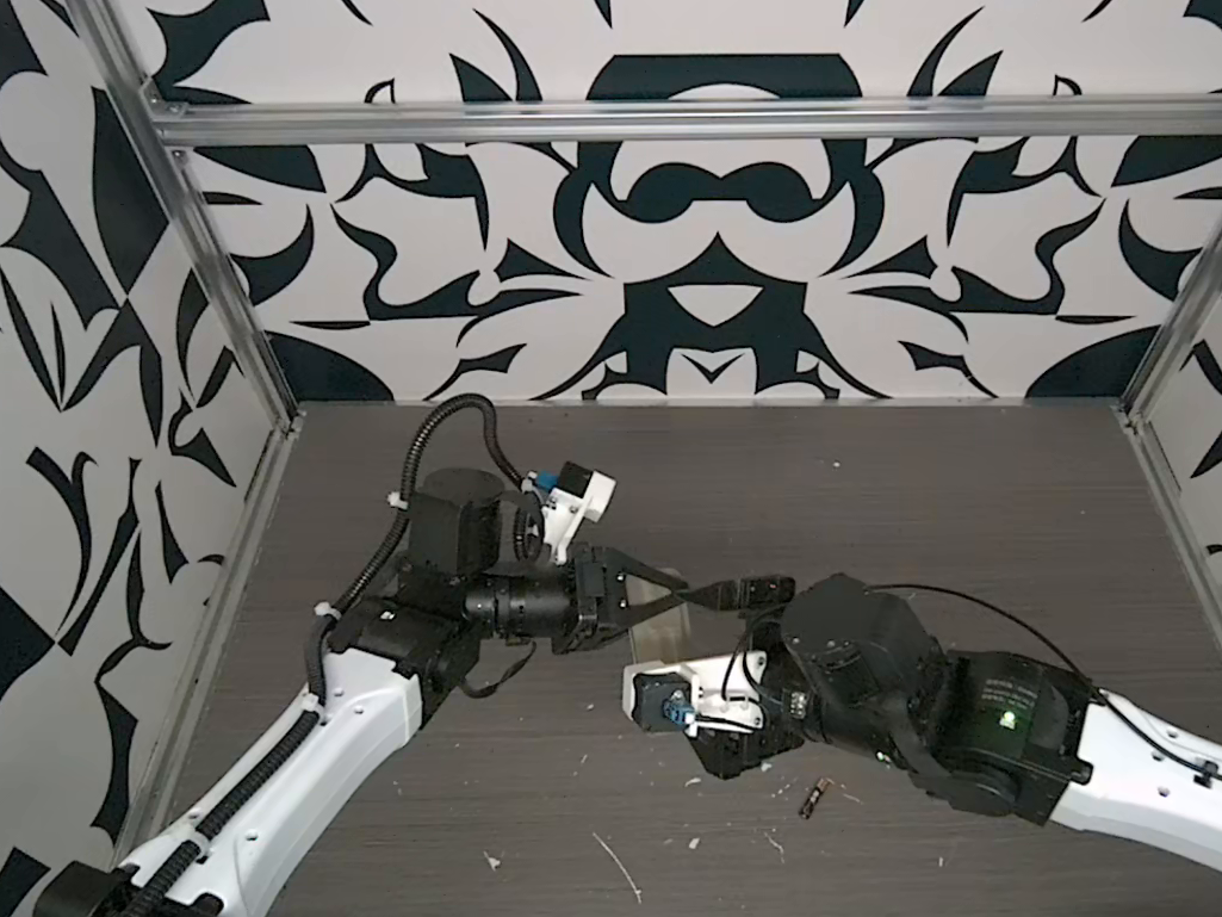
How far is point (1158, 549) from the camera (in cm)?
112.6
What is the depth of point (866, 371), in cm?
124.0
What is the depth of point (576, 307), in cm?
114.7
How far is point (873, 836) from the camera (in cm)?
86.7
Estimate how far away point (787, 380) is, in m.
1.25
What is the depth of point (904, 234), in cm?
107.8
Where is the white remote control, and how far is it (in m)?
(668, 637), 0.710 m
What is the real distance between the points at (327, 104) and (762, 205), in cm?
48.3
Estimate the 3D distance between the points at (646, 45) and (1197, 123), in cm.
79.1
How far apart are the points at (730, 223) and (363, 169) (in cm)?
41.8
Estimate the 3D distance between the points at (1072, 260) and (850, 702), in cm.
82.3
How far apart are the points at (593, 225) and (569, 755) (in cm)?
60.2
